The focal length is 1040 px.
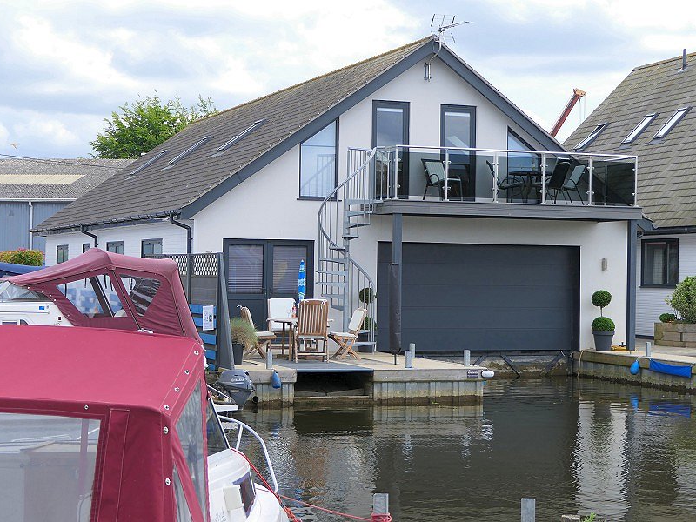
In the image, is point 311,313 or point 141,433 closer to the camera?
point 141,433

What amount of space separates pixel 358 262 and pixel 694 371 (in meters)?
6.42

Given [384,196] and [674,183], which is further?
[674,183]

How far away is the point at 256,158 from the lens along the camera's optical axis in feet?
62.2

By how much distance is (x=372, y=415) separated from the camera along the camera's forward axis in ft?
50.3

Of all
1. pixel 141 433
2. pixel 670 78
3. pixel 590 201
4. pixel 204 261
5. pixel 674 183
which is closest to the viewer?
pixel 141 433

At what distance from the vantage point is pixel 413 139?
20.7 meters

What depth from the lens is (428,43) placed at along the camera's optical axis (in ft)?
66.7

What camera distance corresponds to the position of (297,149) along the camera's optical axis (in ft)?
64.6

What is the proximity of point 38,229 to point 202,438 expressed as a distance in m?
26.3

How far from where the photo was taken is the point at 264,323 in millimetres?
19419

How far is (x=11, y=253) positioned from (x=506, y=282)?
18463 millimetres

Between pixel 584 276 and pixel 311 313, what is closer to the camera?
pixel 311 313

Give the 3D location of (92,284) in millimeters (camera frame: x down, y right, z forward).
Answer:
(111, -1233, 5033)

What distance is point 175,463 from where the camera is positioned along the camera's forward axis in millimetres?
3223

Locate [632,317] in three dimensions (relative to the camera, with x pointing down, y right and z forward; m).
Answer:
(1.15, 5.72, 20.91)

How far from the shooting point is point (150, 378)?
3.42 metres

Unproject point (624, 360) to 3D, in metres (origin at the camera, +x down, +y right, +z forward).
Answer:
(1.90, 5.27, 19.79)

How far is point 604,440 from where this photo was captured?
13.3m

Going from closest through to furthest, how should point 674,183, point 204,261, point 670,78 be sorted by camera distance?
1. point 204,261
2. point 674,183
3. point 670,78

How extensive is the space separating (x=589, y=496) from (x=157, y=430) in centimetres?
751

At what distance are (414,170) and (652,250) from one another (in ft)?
27.6

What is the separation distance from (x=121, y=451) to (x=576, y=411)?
13.7 m
